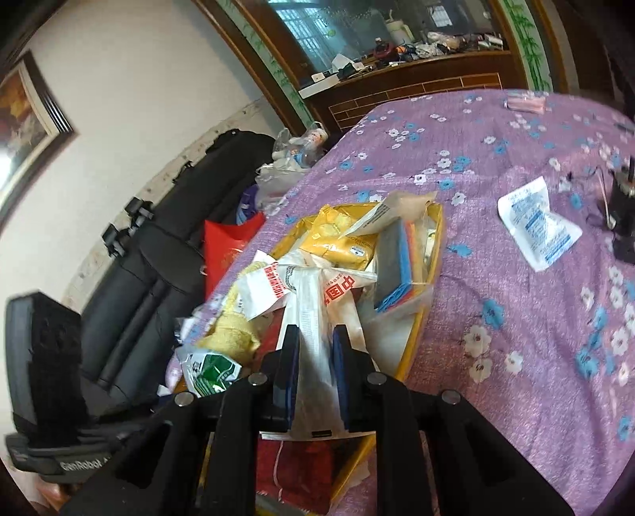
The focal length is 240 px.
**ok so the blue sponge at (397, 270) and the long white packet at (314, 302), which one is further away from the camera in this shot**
The blue sponge

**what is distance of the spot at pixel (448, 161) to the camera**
Roughly 28.9 cm

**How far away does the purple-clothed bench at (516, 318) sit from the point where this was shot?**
Roughly 13.2 cm

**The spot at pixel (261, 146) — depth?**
Roughly 124.5 cm

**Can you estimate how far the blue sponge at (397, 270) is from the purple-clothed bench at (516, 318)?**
Roughly 10.3 cm

